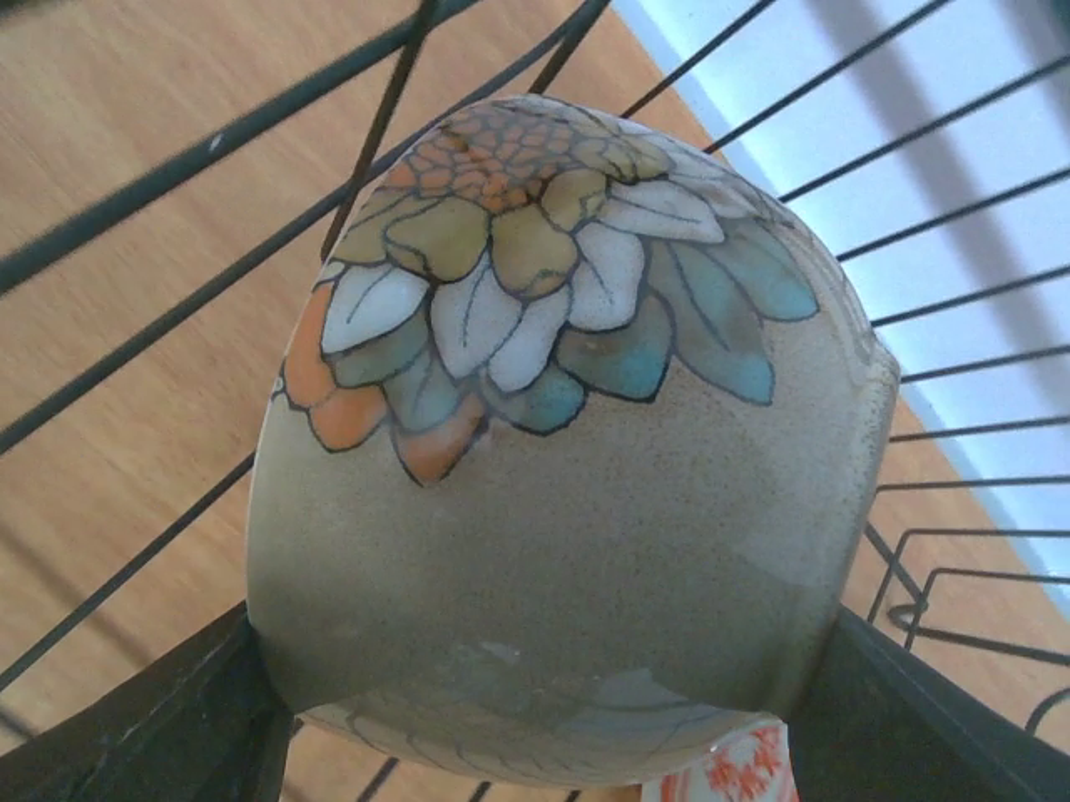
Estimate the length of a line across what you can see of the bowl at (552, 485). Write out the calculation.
True size ≈ 6.6 cm
Edge pixels: (282, 365), (857, 547)
Apparent size = √((857 - 282)² + (547 - 365)²) = 603 px
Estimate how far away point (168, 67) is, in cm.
18.5
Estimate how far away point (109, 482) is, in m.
0.162
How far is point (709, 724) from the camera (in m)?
0.071
